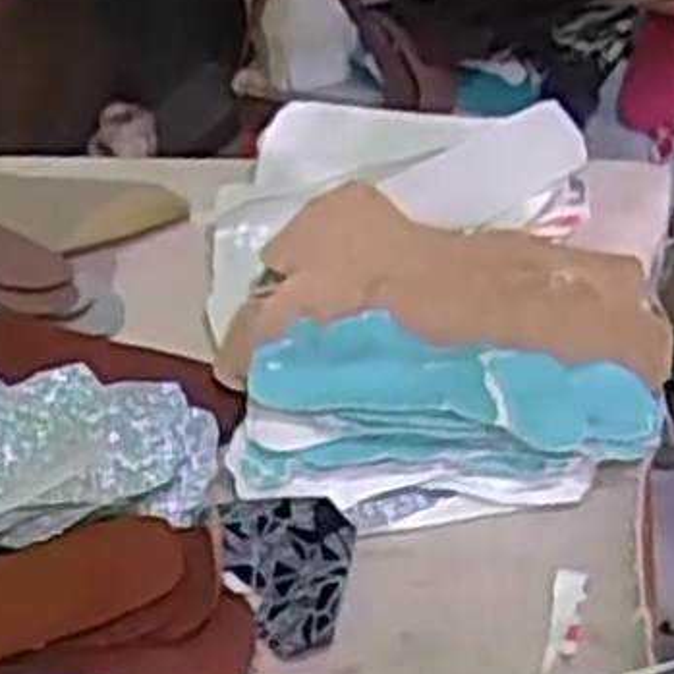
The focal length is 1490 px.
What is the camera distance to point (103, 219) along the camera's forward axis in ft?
2.98

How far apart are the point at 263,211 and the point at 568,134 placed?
6.97 inches

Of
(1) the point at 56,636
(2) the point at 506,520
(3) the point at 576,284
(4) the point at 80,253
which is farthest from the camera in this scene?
(4) the point at 80,253

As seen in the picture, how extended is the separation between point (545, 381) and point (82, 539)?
9.43 inches

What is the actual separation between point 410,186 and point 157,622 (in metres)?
0.32

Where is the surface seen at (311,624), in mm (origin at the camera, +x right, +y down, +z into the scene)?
(-11, 130, 667)

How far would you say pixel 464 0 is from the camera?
1254 mm

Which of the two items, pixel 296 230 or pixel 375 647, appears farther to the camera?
pixel 296 230

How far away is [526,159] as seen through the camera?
0.85 meters

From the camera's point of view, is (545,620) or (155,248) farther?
(155,248)

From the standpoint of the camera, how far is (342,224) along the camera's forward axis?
0.82 meters

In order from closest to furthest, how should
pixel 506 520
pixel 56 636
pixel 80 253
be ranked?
pixel 56 636
pixel 506 520
pixel 80 253

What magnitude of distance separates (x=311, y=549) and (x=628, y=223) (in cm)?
33.1

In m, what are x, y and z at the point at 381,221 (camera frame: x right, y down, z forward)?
(0.024, -0.063, 0.825)

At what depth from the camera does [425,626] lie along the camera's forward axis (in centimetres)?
67.5

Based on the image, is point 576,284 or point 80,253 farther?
point 80,253

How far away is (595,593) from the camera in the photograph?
675 mm

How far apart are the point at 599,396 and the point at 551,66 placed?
1.885ft

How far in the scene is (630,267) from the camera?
2.680 ft

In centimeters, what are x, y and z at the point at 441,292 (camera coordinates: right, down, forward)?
(5.5, -2.3, 79.9)

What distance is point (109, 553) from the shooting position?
2.159 ft

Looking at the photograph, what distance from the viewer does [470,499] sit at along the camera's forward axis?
728 mm

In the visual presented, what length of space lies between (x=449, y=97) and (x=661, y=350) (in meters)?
0.57
